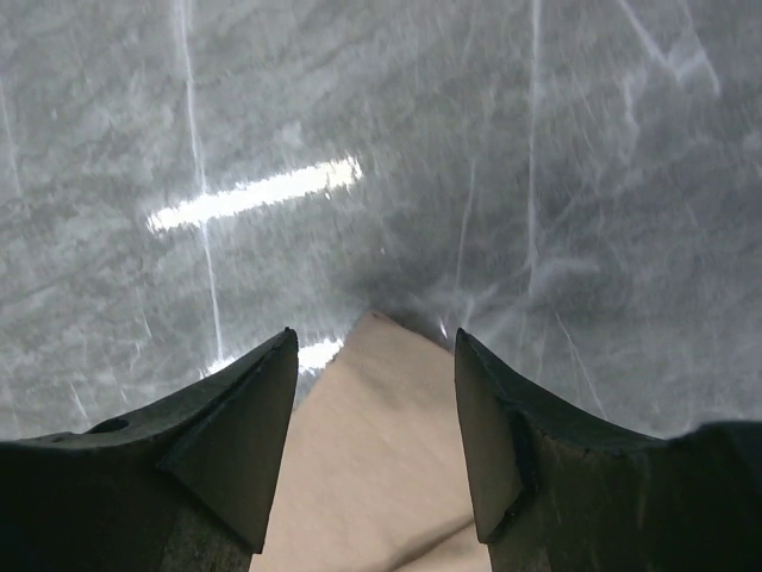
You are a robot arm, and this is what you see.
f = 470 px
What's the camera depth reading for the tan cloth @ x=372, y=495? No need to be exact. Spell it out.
One hundred ninety-nine millimetres.
